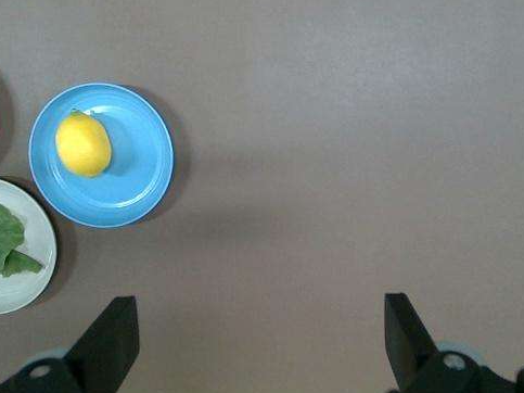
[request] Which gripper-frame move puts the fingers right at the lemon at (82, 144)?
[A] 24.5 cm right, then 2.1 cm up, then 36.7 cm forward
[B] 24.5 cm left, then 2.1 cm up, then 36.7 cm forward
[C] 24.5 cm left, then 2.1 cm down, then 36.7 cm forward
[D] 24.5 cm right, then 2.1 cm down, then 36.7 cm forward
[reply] B
